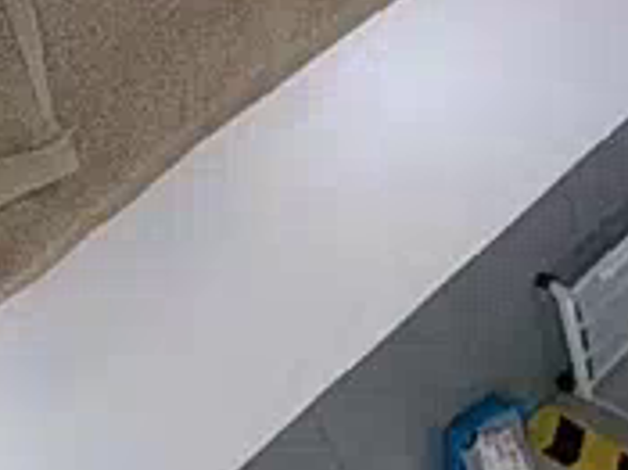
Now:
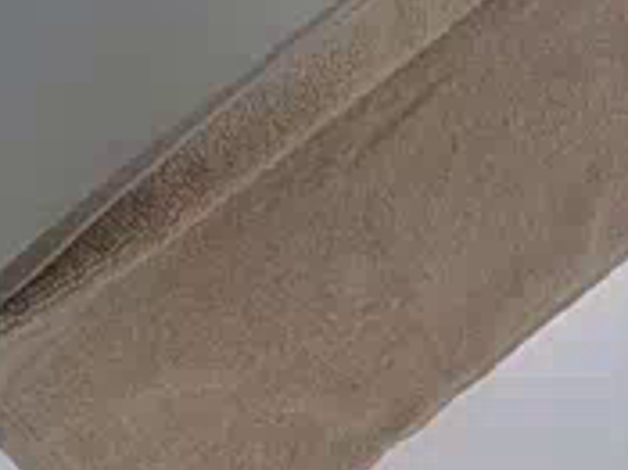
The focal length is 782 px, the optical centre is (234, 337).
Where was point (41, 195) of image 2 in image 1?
out of view
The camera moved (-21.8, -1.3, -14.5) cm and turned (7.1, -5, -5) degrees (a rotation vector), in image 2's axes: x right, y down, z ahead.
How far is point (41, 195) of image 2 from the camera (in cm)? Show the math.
Same point in image 1: out of view, so can't triangulate
Depth: about 30.5 cm
